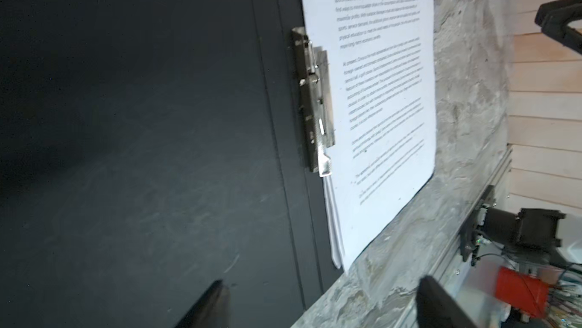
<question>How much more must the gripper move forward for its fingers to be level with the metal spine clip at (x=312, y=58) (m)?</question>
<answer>Roughly 0.140 meters.</answer>
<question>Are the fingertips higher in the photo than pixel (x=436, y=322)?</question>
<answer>Yes.</answer>
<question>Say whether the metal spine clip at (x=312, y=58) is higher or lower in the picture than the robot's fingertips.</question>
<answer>Higher.</answer>
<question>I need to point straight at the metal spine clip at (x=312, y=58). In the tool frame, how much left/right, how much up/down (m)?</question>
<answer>0.005 meters left, then 0.039 meters up.</answer>
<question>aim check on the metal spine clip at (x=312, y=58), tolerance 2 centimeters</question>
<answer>no</answer>
